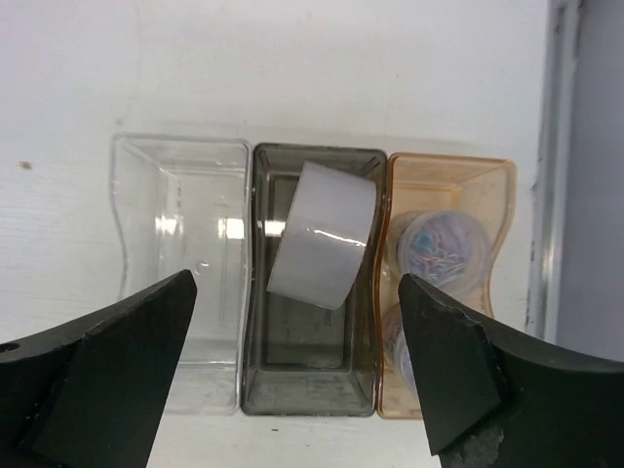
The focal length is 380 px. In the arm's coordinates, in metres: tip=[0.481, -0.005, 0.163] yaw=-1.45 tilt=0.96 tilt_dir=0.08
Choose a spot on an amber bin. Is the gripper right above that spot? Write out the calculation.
Amber bin: pixel (425, 182)
Spot straight below the gripper: (294, 277)
Gap right in the image ≈ 0.101 m
Gap up in the image ≈ 0.070 m
Image right, in the arm's axes = (cos(yaw), sin(yaw)) = (cos(-1.45), sin(-1.45)) = (0.121, -0.993)
Image up, in the arm's axes = (-sin(yaw), cos(yaw)) = (0.993, 0.121)
Move = gap right × image right + gap up × image up = 0.101 × (0.121, -0.993) + 0.070 × (0.993, 0.121) = (0.082, -0.092) m
Goal = tip + move = (0.481, -0.005) + (0.082, -0.092) = (0.563, -0.097) m
Length of the move = √(0.082² + (-0.092)²) = 0.123 m
Lined up (within 0.02 m)? 0.123 ≥ 0.02, so no
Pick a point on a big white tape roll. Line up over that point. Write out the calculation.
Big white tape roll: pixel (326, 233)
Spot straight below the gripper: (294, 277)
Gap right in the image ≈ 0.017 m
Gap up in the image ≈ 0.023 m
Image right, in the arm's axes = (cos(yaw), sin(yaw)) = (cos(-1.45), sin(-1.45)) = (0.121, -0.993)
Image up, in the arm's axes = (-sin(yaw), cos(yaw)) = (0.993, 0.121)
Move = gap right × image right + gap up × image up = 0.017 × (0.121, -0.993) + 0.023 × (0.993, 0.121) = (0.025, -0.014) m
Goal = tip + move = (0.481, -0.005) + (0.025, -0.014) = (0.506, -0.019) m
Length of the move = √(0.025² + (-0.014)²) = 0.029 m
Lined up before the move (within 0.02 m)? 0.029 ≥ 0.02, so no
